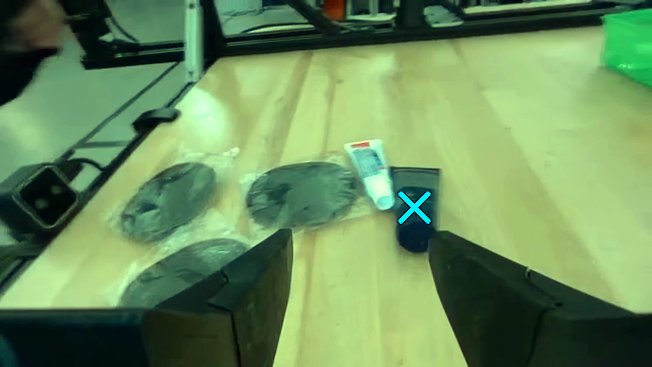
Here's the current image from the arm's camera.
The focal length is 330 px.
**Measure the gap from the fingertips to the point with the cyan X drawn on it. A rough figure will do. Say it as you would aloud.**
Fourteen centimetres

